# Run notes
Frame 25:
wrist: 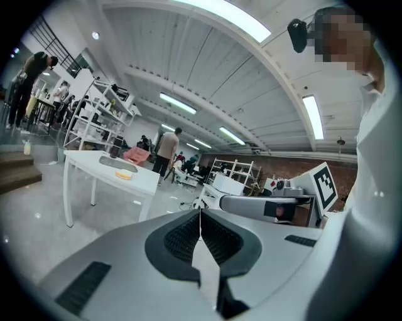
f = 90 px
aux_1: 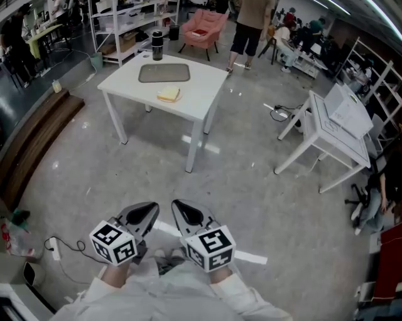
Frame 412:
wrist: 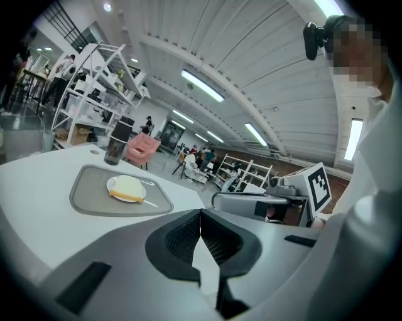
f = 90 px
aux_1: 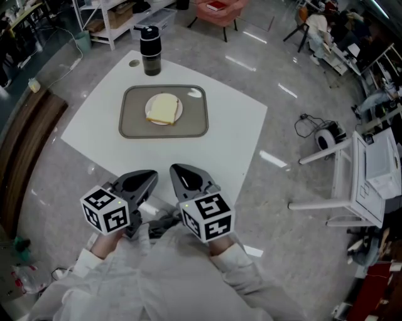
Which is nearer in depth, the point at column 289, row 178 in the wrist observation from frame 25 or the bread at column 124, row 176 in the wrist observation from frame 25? Should be the bread at column 124, row 176 in the wrist observation from frame 25.
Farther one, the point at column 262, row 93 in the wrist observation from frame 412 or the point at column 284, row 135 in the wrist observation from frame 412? The point at column 284, row 135 in the wrist observation from frame 412, I'd say.
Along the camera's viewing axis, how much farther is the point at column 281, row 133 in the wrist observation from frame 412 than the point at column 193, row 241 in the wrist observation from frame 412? The point at column 281, row 133 in the wrist observation from frame 412 is farther by 231 centimetres.
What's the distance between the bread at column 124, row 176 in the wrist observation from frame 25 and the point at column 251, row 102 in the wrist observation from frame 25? 266 centimetres or so.
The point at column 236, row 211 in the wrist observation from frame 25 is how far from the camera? 12 centimetres, roughly.
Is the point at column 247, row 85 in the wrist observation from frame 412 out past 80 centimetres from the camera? Yes.
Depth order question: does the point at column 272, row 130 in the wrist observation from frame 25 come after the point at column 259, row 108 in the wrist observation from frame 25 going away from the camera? Yes.
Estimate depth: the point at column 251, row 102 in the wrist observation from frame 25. It's 190 centimetres away.
